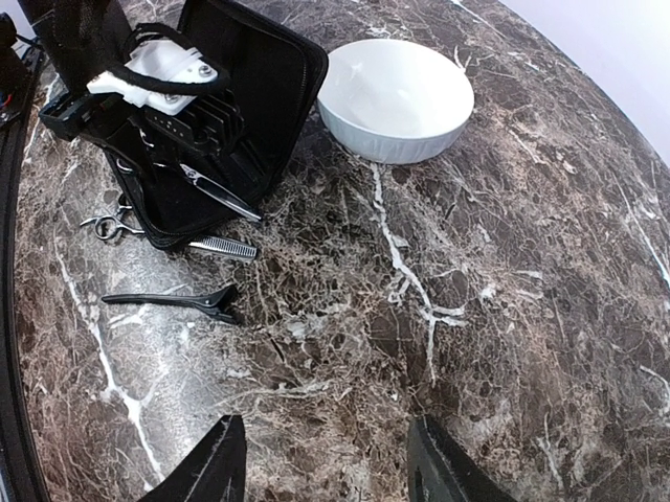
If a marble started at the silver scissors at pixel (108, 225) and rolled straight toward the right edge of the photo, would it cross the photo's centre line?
yes
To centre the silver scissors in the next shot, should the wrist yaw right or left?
left
